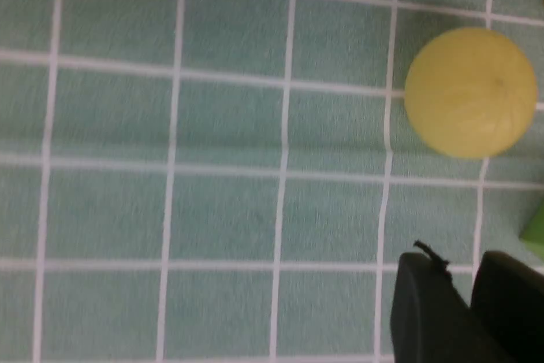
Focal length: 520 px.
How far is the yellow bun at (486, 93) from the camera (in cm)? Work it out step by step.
True size ≈ 5.2 cm
Opposite edges: (405, 93), (537, 93)
Size in pixels = 537 - 405 = 132 px
Depth = focal length * true size / size in pixels = 520 * 5.2 / 132 = 20.5 cm
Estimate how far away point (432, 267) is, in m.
0.11
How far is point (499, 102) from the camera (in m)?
0.21
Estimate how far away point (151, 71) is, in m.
0.22
